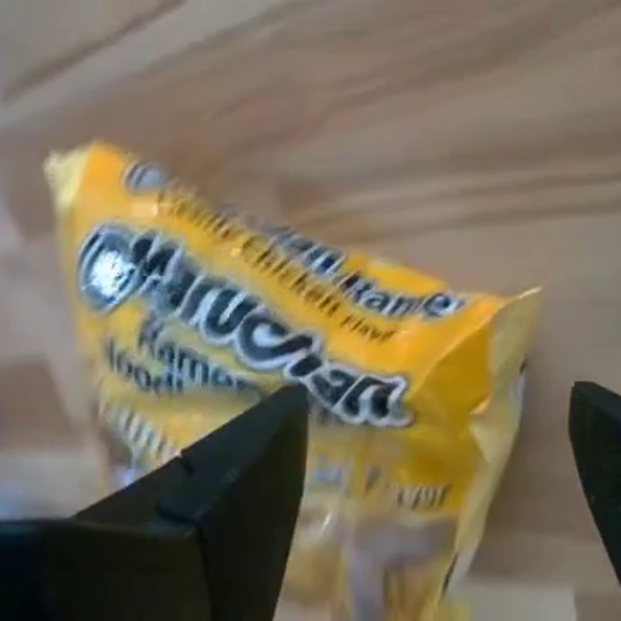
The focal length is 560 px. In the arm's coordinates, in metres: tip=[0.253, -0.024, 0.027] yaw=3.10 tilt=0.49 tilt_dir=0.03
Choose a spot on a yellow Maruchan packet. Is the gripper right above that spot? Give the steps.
Yellow Maruchan packet: pixel (230, 309)
Going straight down, the gripper lands at: (446, 405)
Error right in the picture ≈ -0.051 m
Error up in the picture ≈ 0.011 m
Picture right, in the arm's axes = (cos(yaw), sin(yaw)) = (cos(3.10), sin(3.10)) = (-0.999, 0.042)
Picture up, in the arm's axes = (-sin(yaw), cos(yaw)) = (-0.042, -0.999)
Move = error right · picture right + error up · picture up = -0.051 · (-0.999, 0.042) + 0.011 · (-0.042, -0.999) = (0.050, -0.013) m
Target = tip + move = (0.253, -0.024) + (0.050, -0.013) = (0.303, -0.037) m
Distance to move = √(0.050² + (-0.013)²) = 0.052 m
Lined up (within 0.02 m)? 0.052 ≥ 0.02, so no
